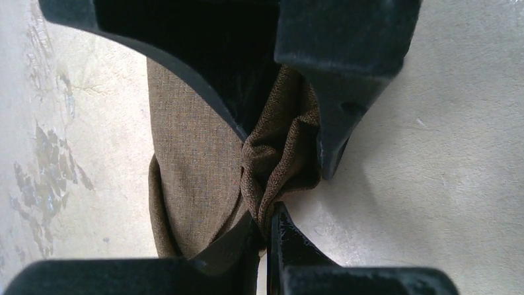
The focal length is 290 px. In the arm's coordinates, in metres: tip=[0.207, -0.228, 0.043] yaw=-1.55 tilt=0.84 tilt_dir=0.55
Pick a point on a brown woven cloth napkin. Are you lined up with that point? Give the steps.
Brown woven cloth napkin: at (215, 180)
Where the gripper would land if lowered vertically: (297, 196)
Gap right in the picture ≈ -0.054 m
Gap up in the picture ≈ 0.006 m
Picture right, in the arm's axes = (cos(yaw), sin(yaw)) = (cos(-1.55), sin(-1.55)) = (0.021, -1.000)
Picture up, in the arm's axes = (-sin(yaw), cos(yaw)) = (1.000, 0.021)
Move = gap right × picture right + gap up × picture up = -0.054 × (0.021, -1.000) + 0.006 × (1.000, 0.021) = (0.005, 0.054) m
Goal = tip + move = (0.207, -0.228) + (0.005, 0.054) = (0.212, -0.174) m
Distance to move = √(0.005² + 0.054²) = 0.054 m
Lined up (within 0.02 m)? 0.054 ≥ 0.02, so no
